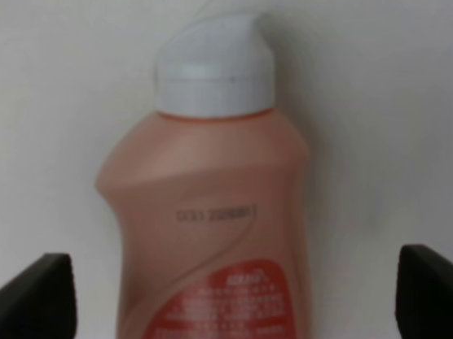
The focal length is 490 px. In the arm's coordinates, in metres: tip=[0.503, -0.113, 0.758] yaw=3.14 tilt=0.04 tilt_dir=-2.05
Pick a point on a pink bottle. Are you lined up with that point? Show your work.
Pink bottle: pixel (212, 221)
Going straight down, the gripper lands at: (238, 276)
Offset right in the picture: about -0.006 m
Offset up in the picture: about 0.015 m
Picture right, in the arm's axes = (cos(yaw), sin(yaw)) = (cos(3.14), sin(3.14)) = (-1.000, 0.002)
Picture up, in the arm's axes = (-sin(yaw), cos(yaw)) = (-0.002, -1.000)
Move = offset right * picture right + offset up * picture up = -0.006 * (-1.000, 0.002) + 0.015 * (-0.002, -1.000) = (0.006, -0.015) m
Target = tip + move = (0.503, -0.113) + (0.006, -0.015) = (0.509, -0.128) m
Length of the move = sqrt(0.006^2 + (-0.015)^2) = 0.016 m
Lined up (within 0.02 m)? 0.016 < 0.02, so yes
